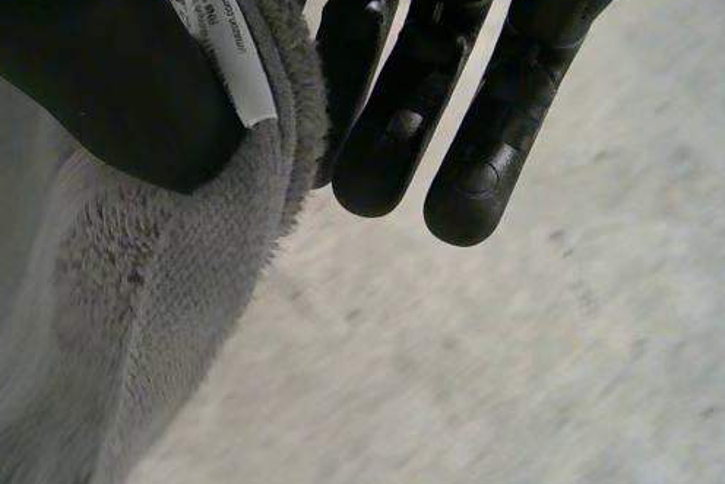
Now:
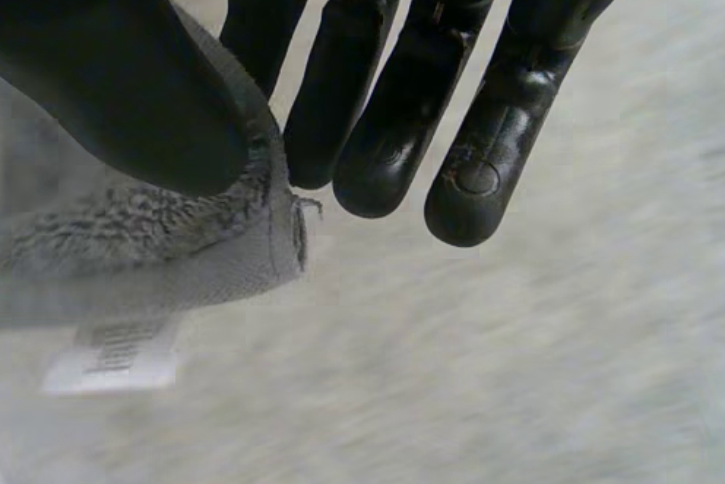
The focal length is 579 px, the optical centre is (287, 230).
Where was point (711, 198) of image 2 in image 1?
[569, 274]
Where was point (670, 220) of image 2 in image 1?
[542, 303]
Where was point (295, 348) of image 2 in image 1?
out of view
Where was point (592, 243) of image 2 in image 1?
[480, 344]
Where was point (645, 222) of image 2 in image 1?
[521, 311]
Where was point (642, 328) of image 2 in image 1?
[554, 417]
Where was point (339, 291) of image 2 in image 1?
[240, 463]
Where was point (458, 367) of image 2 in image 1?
out of view
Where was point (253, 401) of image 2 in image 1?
out of view
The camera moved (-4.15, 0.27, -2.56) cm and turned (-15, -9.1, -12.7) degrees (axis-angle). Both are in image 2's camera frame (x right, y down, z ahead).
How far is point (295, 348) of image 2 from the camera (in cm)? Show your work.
Match in image 1: out of view, so can't triangulate
Depth ≈ 60.2 cm
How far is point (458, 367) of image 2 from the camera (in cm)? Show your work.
Match in image 1: out of view, so can't triangulate
Depth ≈ 60.4 cm
